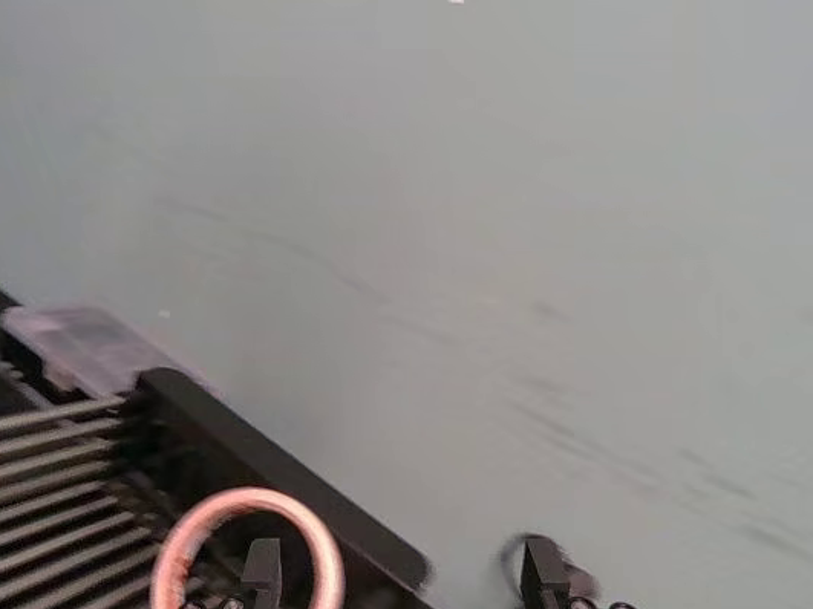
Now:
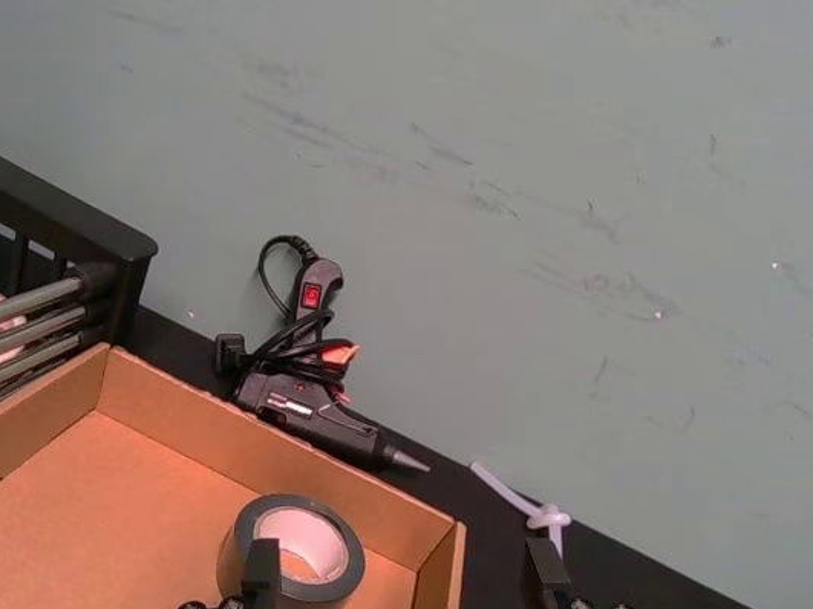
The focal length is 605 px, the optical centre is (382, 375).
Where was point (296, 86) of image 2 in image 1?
[564, 402]
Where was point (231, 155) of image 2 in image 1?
[491, 453]
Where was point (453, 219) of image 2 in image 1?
[729, 549]
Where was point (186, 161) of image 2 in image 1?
[445, 451]
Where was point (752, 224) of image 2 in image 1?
out of view
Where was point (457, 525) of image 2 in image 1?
out of view
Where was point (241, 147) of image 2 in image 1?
[501, 448]
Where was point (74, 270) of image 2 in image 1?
[362, 604]
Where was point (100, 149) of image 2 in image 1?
[366, 429]
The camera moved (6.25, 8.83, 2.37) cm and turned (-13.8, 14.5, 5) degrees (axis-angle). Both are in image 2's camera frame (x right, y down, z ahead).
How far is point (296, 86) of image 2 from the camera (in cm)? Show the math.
In image 1: (564, 402)
Lens distortion: small
Without the rotation = (564, 402) rotated by (13.8, -14.5, -5) degrees = (402, 247)
Shift in y = 247 - 86 = 161 px
Pixels from centre = 247 - 375 = -128 px
Depth = (focal length * move down - pixels from centre * move ahead) / shift = (605 * 8.83 - (-128) * 2.37) / 161 = (5342.15 - (-303.36)) / 161 = 5645.51 / 161 = 35.1 cm
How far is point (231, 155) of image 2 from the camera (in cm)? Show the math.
In image 1: (491, 453)
Lens distortion: small
Without the rotation = (491, 453) rotated by (13.8, -14.5, -5) degrees = (336, 303)
Shift in y = 303 - 155 = 148 px
Pixels from centre = 303 - 375 = -72 px
Depth = (focal length * move down - pixels from centre * move ahead) / shift = (605 * 8.83 - (-72) * 2.37) / 148 = (5342.15 - (-170.64)) / 148 = 5512.79 / 148 = 37.2 cm
